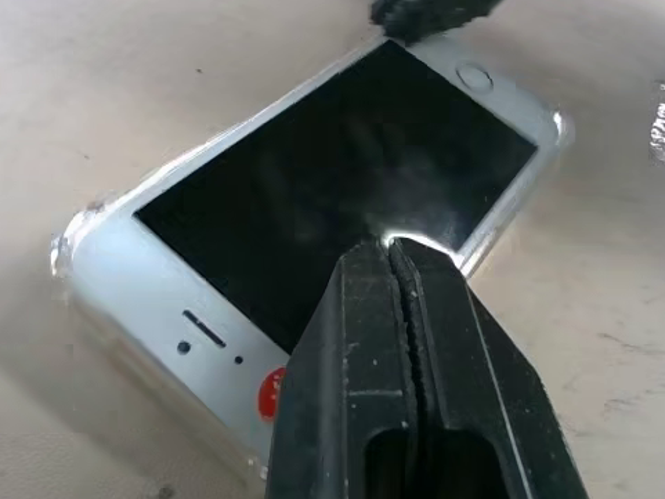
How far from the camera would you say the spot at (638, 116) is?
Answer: approx. 0.164 meters
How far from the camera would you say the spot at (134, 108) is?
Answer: approx. 0.132 meters
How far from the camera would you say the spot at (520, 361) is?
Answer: approx. 0.065 meters
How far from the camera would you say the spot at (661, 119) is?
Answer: approx. 0.165 meters
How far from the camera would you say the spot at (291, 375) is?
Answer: approx. 0.066 meters
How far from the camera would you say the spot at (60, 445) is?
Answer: approx. 0.091 meters
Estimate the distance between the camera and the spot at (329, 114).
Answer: approx. 0.128 meters
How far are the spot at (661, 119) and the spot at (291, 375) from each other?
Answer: approx. 0.156 meters
